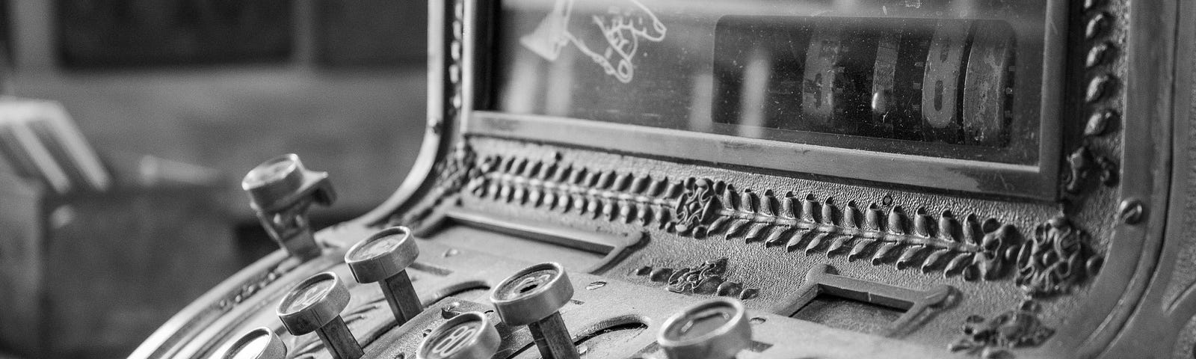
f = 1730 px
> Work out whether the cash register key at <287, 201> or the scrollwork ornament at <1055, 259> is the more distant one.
The cash register key, it's more distant.
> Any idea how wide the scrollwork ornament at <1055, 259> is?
Just about 2.3 cm.
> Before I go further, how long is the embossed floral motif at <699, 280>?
around 4.1 cm
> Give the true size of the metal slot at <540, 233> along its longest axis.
Maybe 7.4 cm.
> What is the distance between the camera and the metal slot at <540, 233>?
Roughly 62.5 cm.
